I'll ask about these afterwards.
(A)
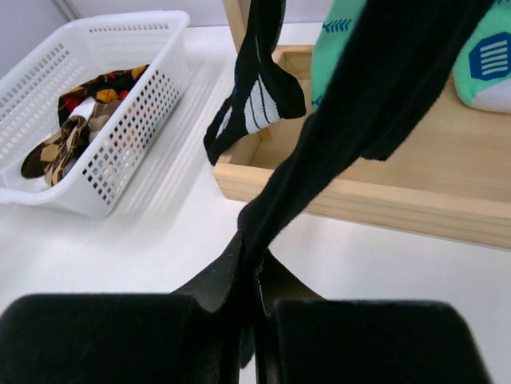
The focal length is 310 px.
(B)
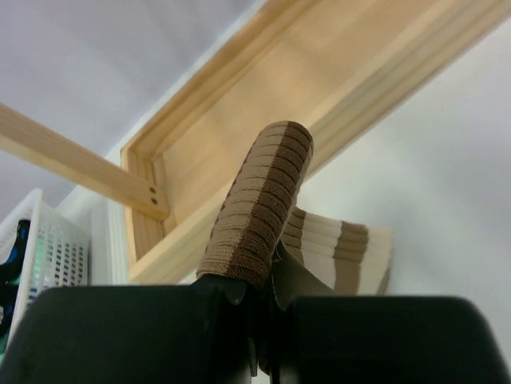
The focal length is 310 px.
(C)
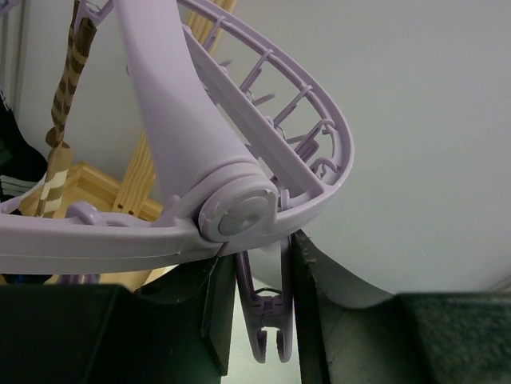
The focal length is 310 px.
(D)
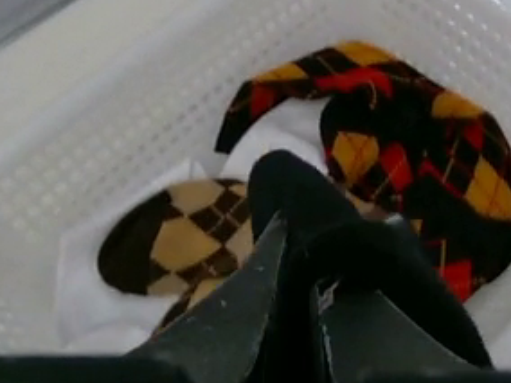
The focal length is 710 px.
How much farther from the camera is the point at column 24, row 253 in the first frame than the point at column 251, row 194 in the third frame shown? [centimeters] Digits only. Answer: 31.3
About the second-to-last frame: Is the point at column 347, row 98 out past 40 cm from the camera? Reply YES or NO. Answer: YES.
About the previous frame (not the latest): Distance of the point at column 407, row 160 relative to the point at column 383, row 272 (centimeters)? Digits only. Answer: 26.7
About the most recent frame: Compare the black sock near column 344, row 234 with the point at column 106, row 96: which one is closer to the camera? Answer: black sock near column 344, row 234
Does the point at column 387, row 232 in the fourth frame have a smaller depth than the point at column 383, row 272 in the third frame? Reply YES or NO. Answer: YES.
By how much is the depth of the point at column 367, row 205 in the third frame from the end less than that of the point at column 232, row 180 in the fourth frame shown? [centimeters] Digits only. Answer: 18.7
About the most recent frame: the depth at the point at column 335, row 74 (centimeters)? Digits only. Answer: 46.5
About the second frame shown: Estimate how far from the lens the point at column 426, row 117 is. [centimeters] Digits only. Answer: 26.1
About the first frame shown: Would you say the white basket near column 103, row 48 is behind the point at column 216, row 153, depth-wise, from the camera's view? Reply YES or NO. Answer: YES.
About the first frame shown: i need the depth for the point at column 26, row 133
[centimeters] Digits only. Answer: 48.3
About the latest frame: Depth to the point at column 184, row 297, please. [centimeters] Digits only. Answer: 42.5
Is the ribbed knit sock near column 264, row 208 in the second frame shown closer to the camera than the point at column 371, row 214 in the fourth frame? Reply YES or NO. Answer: YES.
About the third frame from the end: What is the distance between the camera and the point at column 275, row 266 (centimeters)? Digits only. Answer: 9.5
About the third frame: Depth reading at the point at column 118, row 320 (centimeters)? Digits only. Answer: 3.6
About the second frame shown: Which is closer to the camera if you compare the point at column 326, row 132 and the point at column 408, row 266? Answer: point at column 408, row 266
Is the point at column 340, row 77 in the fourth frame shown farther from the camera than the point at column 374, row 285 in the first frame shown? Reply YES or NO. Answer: YES.
